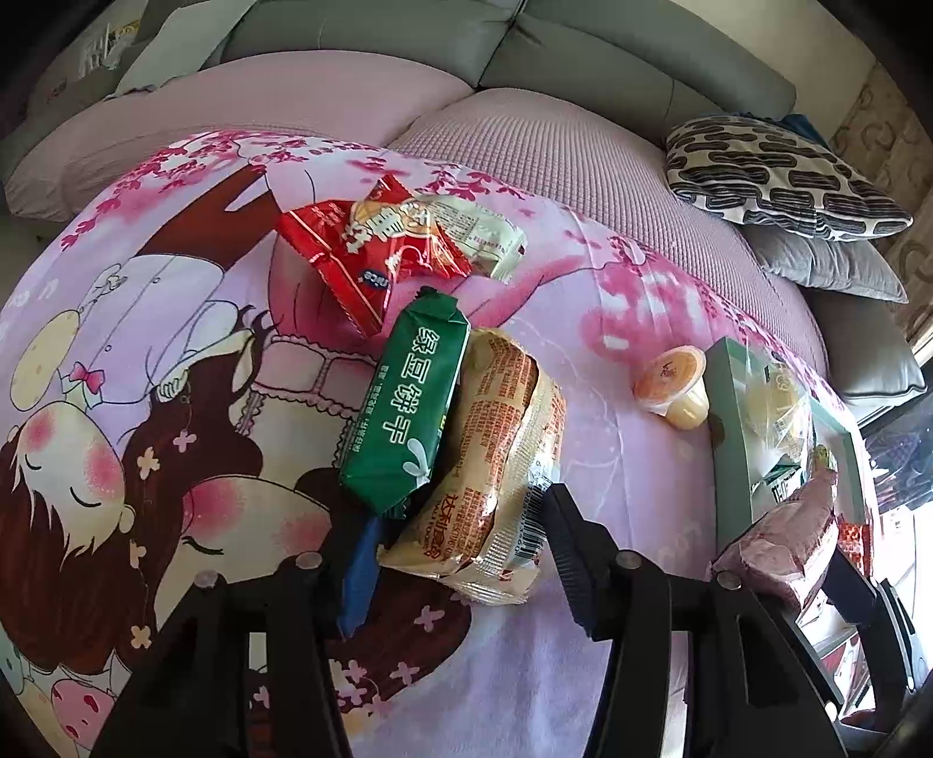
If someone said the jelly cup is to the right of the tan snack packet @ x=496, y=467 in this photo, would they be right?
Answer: Yes.
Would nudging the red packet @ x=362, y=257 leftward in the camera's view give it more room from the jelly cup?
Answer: Yes.
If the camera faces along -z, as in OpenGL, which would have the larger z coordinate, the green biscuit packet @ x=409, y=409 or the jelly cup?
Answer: The green biscuit packet.
